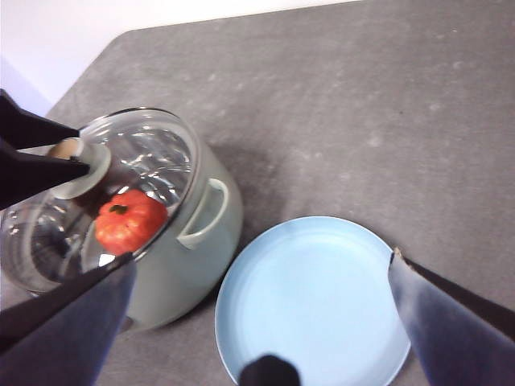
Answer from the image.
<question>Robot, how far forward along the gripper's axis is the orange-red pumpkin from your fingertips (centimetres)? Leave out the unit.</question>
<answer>24.4</answer>
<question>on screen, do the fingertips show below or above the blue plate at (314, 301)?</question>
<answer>above</answer>
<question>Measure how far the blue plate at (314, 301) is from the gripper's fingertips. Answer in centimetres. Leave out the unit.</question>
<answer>27.0</answer>
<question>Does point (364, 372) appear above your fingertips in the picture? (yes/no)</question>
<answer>no</answer>
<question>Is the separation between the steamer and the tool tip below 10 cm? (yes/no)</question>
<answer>no</answer>
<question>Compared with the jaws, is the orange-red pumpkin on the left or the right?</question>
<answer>left</answer>
